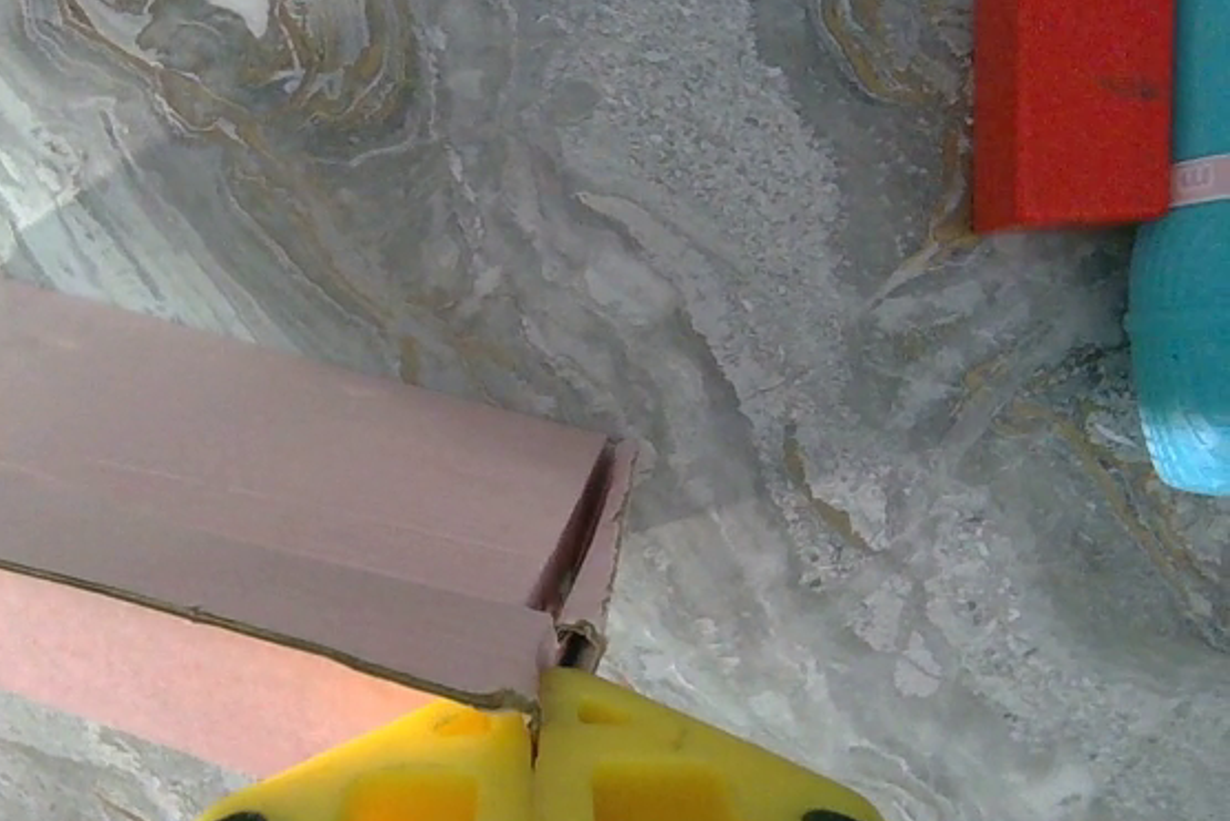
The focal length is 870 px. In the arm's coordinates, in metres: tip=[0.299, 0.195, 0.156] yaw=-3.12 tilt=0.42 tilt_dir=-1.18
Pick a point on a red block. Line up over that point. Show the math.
Red block: at (1076, 7)
Where the gripper would land: (613, 500)
Error right in the image ≈ 0.098 m
Error up in the image ≈ 0.108 m
Image right, in the arm's axes = (cos(yaw), sin(yaw)) = (cos(-3.12), sin(-3.12)) = (-1.000, -0.022)
Image up, in the arm's axes = (-sin(yaw), cos(yaw)) = (0.022, -1.000)
Move = error right × image right + error up × image up = 0.098 × (-1.000, -0.022) + 0.108 × (0.022, -1.000) = (-0.096, -0.110) m
Goal = tip + move = (0.299, 0.195) + (-0.096, -0.110) = (0.203, 0.085) m
Distance to move = √((-0.096)² + (-0.110)²) = 0.146 m
Lined up before the move (within 0.02 m)? 0.146 ≥ 0.02, so no
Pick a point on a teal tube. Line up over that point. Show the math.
Teal tube: at (1178, 317)
Where the gripper would land: (613, 500)
Error right in the image ≈ 0.119 m
Error up in the image ≈ 0.043 m
Image right, in the arm's axes = (cos(yaw), sin(yaw)) = (cos(-3.12), sin(-3.12)) = (-1.000, -0.022)
Image up, in the arm's axes = (-sin(yaw), cos(yaw)) = (0.022, -1.000)
Move = error right × image right + error up × image up = 0.119 × (-1.000, -0.022) + 0.043 × (0.022, -1.000) = (-0.118, -0.046) m
Goal = tip + move = (0.299, 0.195) + (-0.118, -0.046) = (0.181, 0.149) m
Distance to move = √((-0.118)² + (-0.046)²) = 0.127 m
Lined up before the move (within 0.02 m)? 0.127 ≥ 0.02, so no
